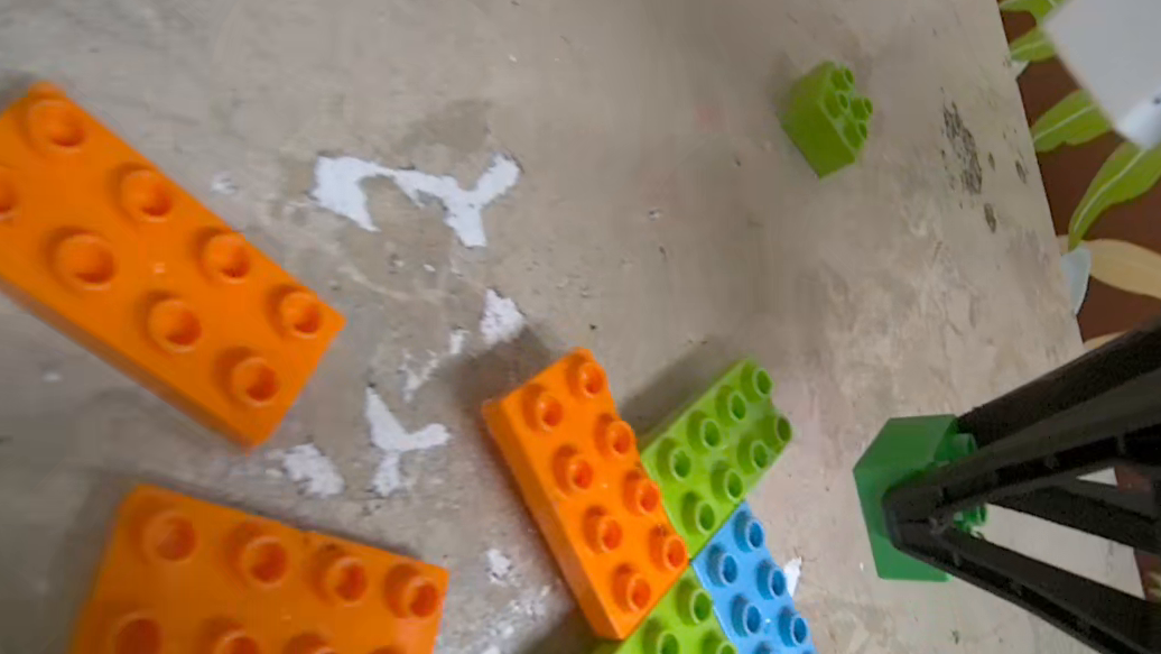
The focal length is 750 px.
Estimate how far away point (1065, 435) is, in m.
0.15
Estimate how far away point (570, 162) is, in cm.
23.2
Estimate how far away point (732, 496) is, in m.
0.23
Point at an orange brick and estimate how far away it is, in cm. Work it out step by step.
Position in the image: (46, 203)
Opposite edges: (74, 337), (178, 187)
Size in pixels = sqrt((178 - 74)^2 + (337 - 187)^2) = 183 px
True size ≈ 3.1 cm
Depth = focal length * true size / size in pixels = 750 * 3.1 / 183 = 12.7 cm
